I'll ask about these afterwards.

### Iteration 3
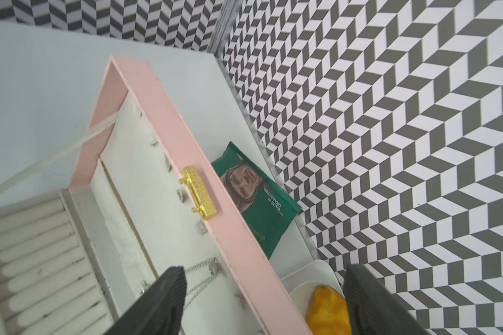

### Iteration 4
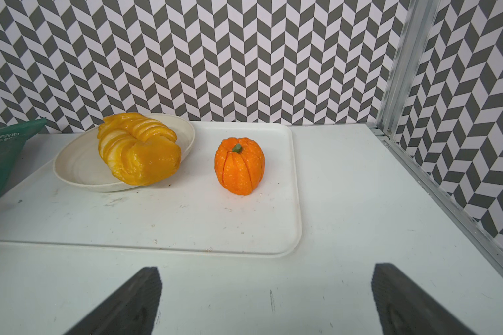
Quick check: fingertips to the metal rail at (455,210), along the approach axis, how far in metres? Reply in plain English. 0.189 m or so.
